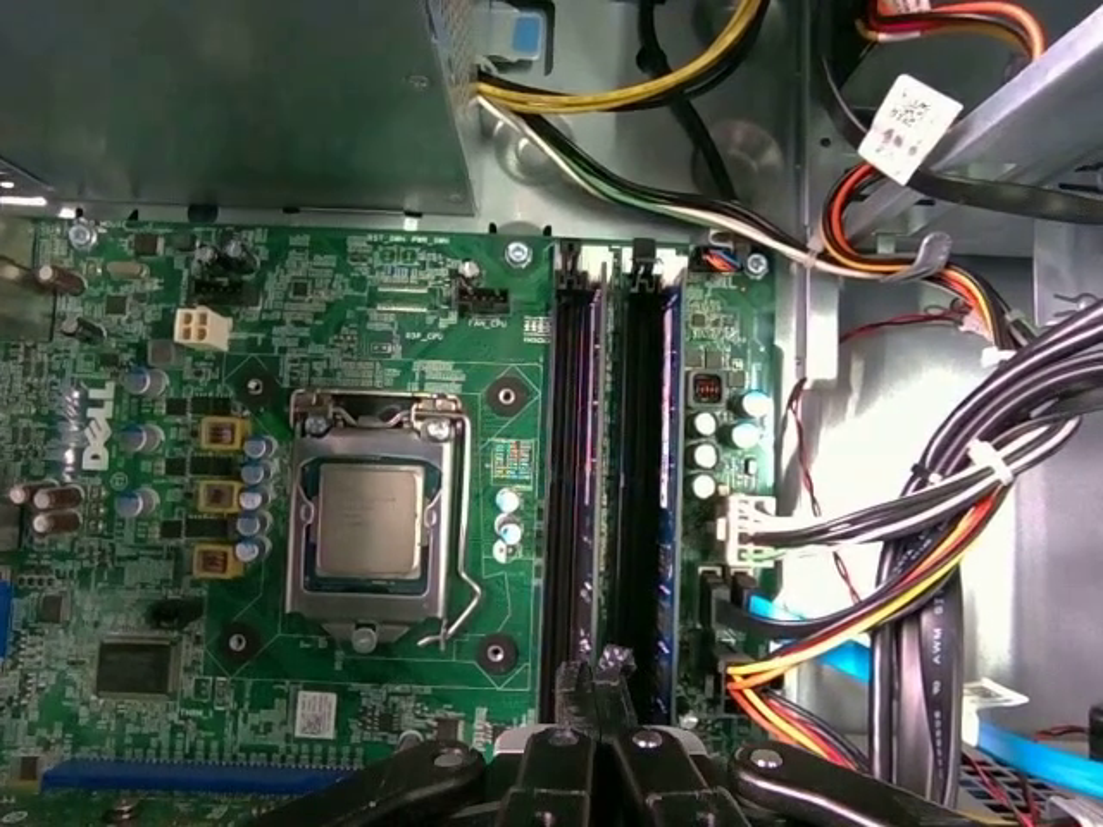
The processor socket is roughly 3cm across.
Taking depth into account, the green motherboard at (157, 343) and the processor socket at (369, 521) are 8cm apart.
